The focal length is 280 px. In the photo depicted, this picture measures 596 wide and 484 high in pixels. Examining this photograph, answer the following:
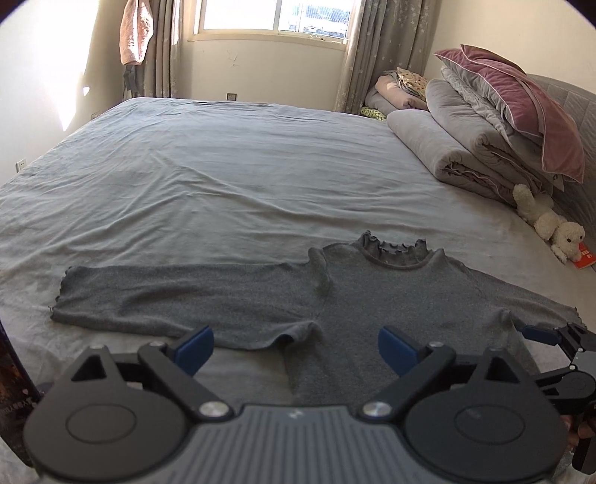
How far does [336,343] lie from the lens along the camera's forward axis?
0.993ft

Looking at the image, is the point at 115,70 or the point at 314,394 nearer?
the point at 314,394

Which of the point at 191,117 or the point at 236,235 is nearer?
the point at 236,235

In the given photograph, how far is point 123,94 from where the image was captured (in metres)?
1.73

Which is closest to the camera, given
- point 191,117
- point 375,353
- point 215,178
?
point 375,353

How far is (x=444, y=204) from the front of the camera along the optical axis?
64.4 centimetres

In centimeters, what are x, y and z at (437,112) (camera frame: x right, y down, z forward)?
(56.2, -59.6, 88.2)

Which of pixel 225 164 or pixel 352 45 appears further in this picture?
pixel 352 45

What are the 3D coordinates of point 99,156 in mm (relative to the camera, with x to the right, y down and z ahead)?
(-576, -311, 625)

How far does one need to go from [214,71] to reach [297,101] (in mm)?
788

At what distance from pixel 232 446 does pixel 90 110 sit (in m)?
2.42

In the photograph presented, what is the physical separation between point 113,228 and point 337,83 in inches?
91.48

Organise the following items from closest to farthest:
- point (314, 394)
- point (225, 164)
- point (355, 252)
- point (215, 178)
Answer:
point (314, 394) < point (355, 252) < point (215, 178) < point (225, 164)

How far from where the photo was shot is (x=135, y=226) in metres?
0.41

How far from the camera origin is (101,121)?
88.4cm

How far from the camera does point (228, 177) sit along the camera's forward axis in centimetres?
57.3

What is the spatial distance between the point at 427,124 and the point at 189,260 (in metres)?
0.96

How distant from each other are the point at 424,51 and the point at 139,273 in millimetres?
2730

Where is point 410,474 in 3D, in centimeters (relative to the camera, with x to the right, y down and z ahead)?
(2.2, 4.1, 3.9)

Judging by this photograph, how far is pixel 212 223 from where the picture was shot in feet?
1.46

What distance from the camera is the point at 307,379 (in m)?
0.27

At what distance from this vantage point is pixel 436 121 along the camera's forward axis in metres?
0.93

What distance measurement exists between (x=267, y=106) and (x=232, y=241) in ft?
3.59
